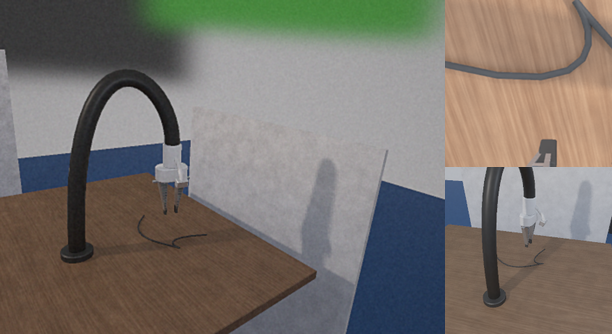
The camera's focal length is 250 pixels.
[request] How far back from the lens is the spot at pixel (582,56) in cm? Leave out the unit.
[reply] 19.8
[request] What depth does the camera see the spot at pixel (492,144) at in cm? Leave out the unit.
[reply] 23.7
[request] What's the distance from my viewpoint to the spot at pixel (459,118) in cm? Leave out the unit.
[reply] 23.5
